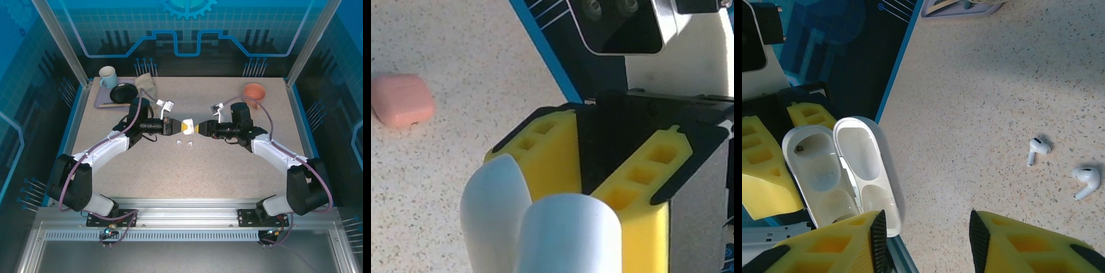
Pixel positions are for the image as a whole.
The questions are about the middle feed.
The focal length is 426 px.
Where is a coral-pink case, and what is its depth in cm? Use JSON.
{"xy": [398, 99], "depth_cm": 35.0}
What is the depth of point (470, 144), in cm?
43.7
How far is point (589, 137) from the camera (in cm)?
18.7
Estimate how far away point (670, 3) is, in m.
0.152
